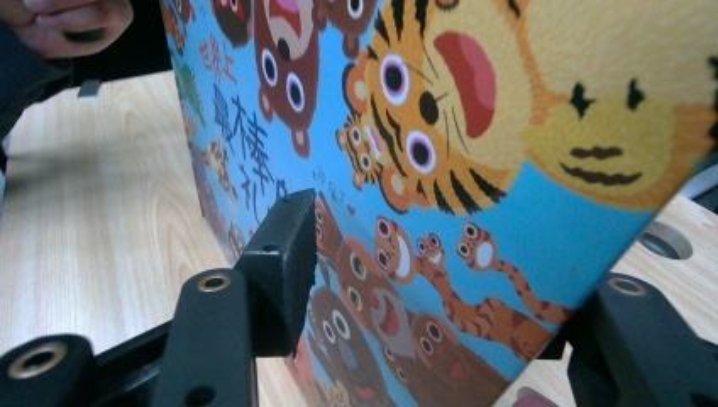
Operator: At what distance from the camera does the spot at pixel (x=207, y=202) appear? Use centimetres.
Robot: 28.8
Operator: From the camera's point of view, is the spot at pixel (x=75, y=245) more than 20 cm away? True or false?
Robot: true
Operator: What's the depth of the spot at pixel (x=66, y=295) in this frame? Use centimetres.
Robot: 27.0
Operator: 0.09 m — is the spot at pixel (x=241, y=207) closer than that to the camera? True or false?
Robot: false
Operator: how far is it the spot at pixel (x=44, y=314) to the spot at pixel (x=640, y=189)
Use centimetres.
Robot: 34.3
